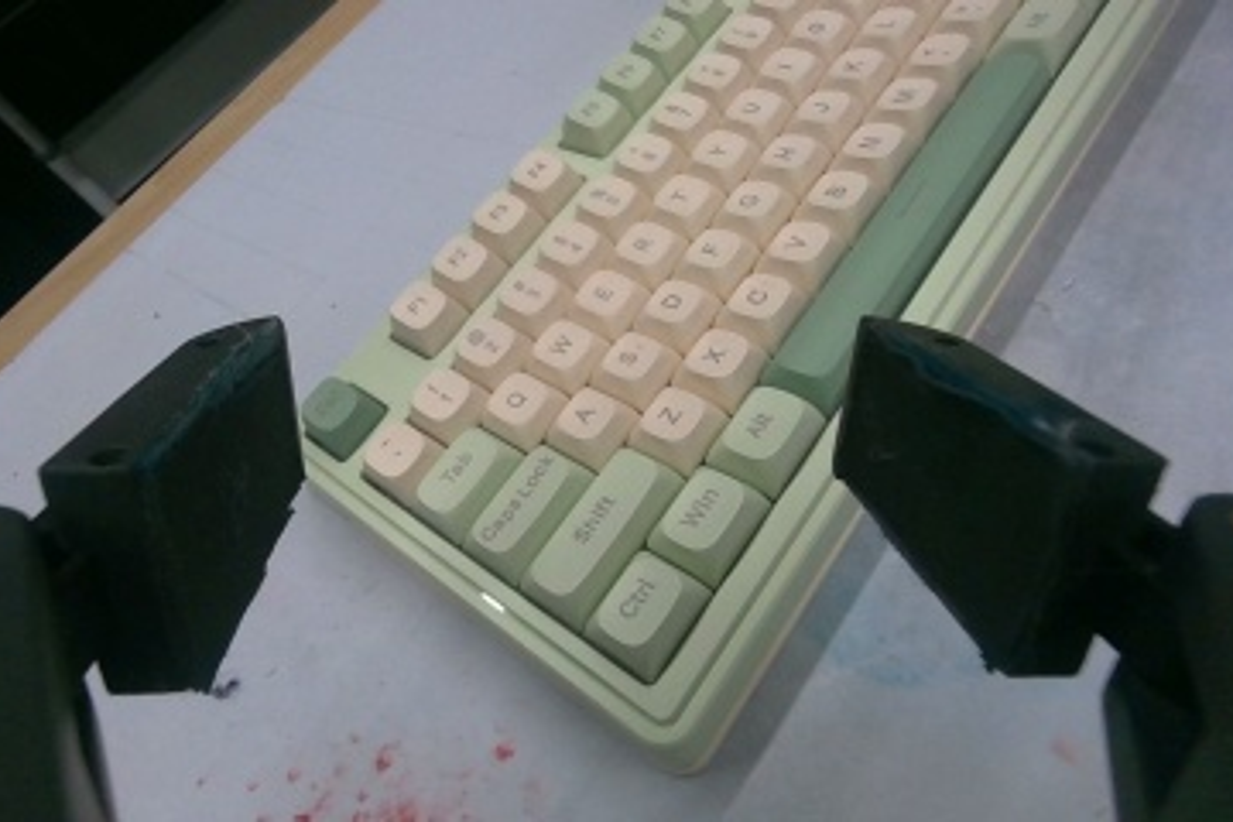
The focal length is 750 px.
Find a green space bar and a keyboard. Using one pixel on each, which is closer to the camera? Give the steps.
Green space bar: pixel (875, 279), depth ≈ 17.3 cm
Keyboard: pixel (796, 176), depth ≈ 19.9 cm
Depths: 17.3 < 19.9
Closer: green space bar
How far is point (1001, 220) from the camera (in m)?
0.178
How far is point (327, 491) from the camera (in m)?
0.202
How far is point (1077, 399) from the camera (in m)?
0.168
